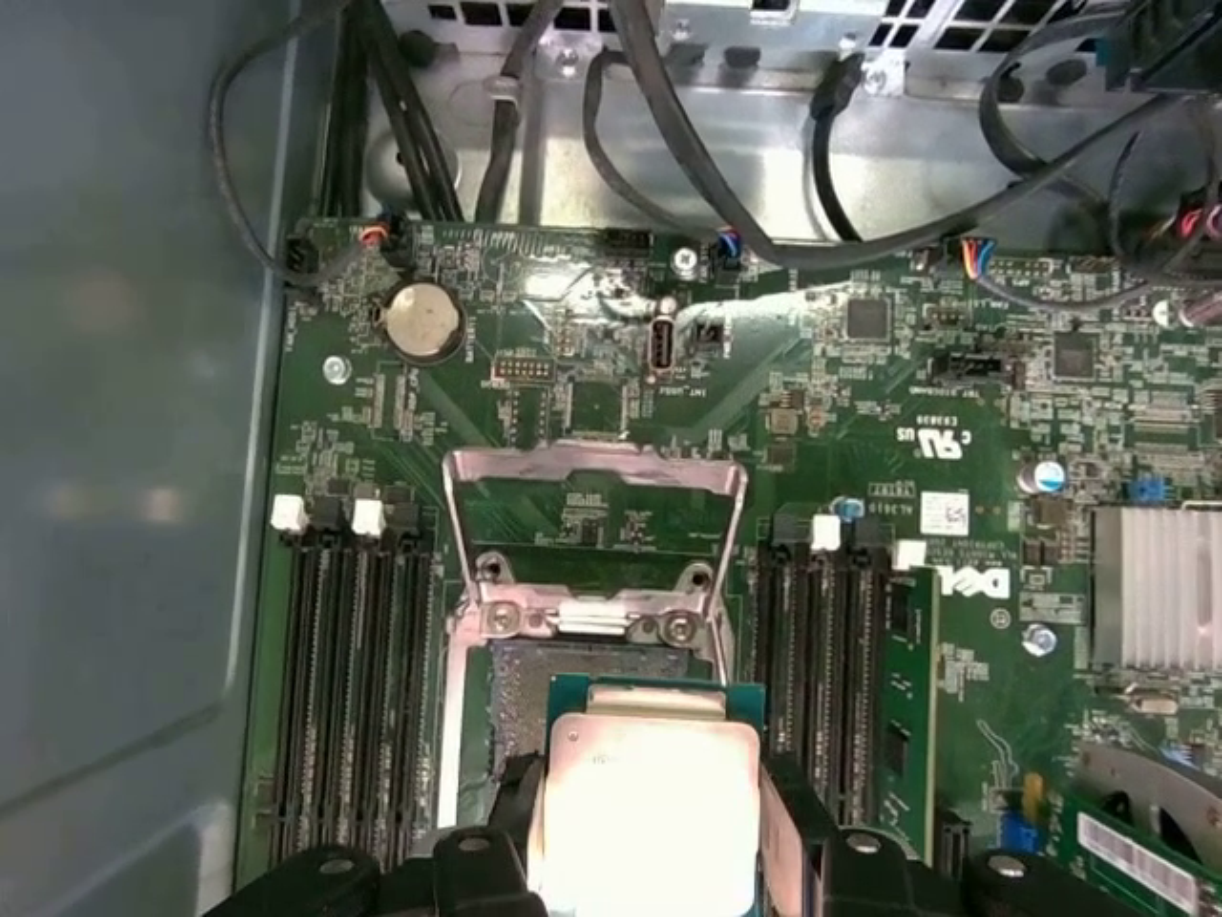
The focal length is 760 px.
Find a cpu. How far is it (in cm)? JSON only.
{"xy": [638, 803], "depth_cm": 14.8}
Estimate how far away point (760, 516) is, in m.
0.206
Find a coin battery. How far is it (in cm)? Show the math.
Location: (426, 321)
Endpoints: (382, 323), (464, 323)
Size in pixels = 464 − 382 = 82 px
Actual size ≈ 2.2 cm
Depth = focal length × actual size / size in pixels = 760 × 2.2 / 82 = 20.4 cm
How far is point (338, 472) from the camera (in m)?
0.207
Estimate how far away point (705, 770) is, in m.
0.147
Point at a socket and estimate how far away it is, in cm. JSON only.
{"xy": [501, 698], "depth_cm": 19.8}
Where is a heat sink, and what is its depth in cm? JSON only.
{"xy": [1156, 583], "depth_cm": 19.5}
